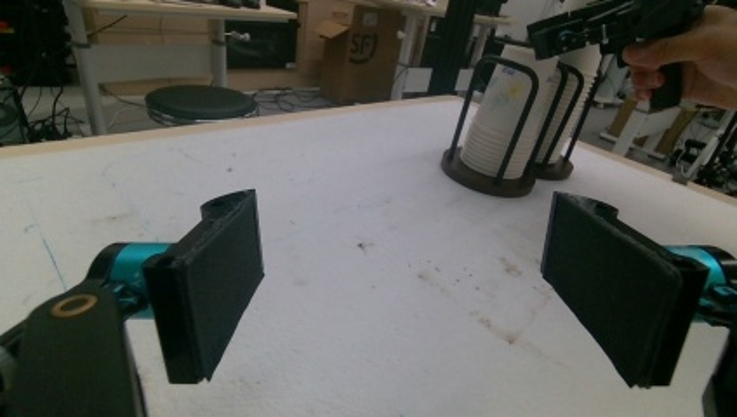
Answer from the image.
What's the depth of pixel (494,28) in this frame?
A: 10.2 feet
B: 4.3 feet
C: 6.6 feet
A
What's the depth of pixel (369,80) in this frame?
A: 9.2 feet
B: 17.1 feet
A
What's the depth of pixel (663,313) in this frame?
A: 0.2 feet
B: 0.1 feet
A
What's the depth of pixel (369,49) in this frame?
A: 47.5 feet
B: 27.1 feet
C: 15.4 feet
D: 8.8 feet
D
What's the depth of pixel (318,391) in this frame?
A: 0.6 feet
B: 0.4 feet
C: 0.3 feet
A
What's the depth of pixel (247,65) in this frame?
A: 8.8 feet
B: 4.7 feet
A
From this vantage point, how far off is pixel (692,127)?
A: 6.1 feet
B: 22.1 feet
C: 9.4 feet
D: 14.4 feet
C
